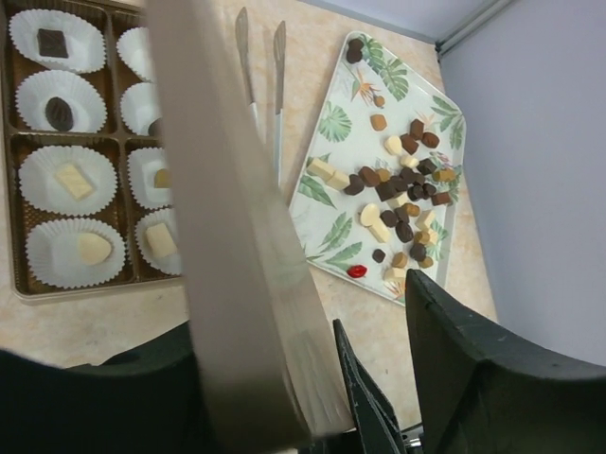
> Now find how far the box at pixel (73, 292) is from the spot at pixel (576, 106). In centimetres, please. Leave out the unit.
77.9
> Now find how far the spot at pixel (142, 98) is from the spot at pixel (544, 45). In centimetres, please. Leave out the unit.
68.2
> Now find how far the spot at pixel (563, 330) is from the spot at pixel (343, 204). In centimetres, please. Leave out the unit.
46.3
